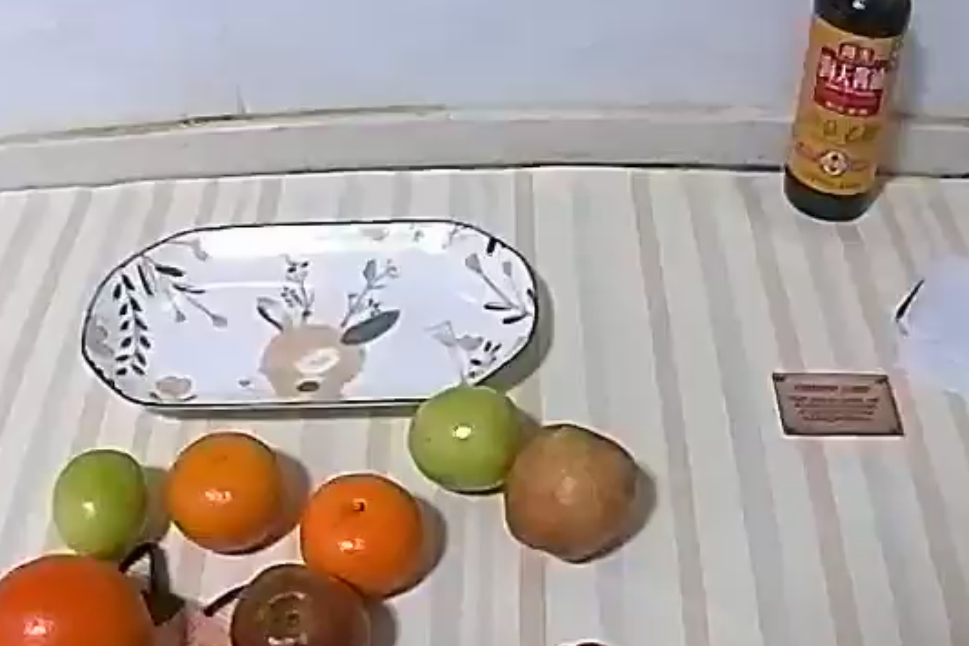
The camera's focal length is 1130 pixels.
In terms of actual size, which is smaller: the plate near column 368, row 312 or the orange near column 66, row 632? the orange
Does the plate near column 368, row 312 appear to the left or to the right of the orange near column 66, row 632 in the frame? right
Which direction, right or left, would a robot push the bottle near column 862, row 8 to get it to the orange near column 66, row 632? left
